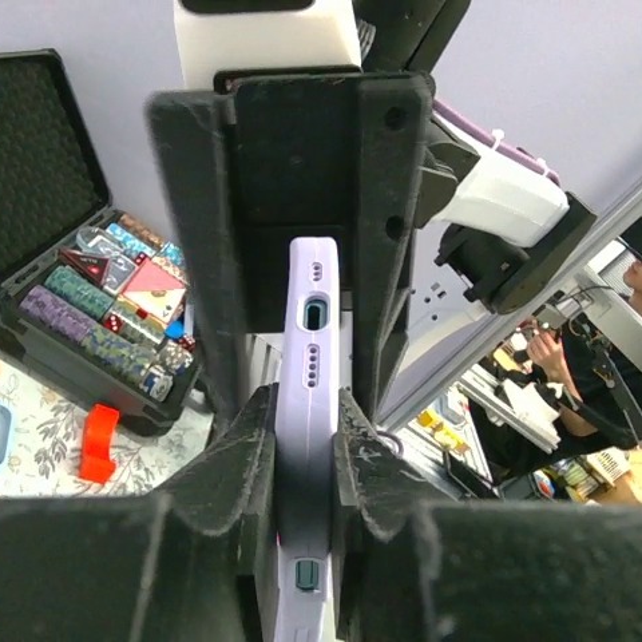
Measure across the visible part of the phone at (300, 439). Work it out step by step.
True size ≈ 1.0 cm
Opposite edges: (277, 438), (332, 441)
Apparent size = √((332 − 277)² + (441 − 438)²) = 55 px
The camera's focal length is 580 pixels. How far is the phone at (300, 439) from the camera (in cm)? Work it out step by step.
Distance = focal length × true size / apparent size = 580 × 1.0 / 55 = 10.5 cm
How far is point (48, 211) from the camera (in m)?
0.679
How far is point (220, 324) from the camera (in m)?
0.182
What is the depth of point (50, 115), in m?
0.716
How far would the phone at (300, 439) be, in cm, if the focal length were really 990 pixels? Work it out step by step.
Distance = focal length × true size / apparent size = 990 × 1.0 / 55 = 18.0 cm
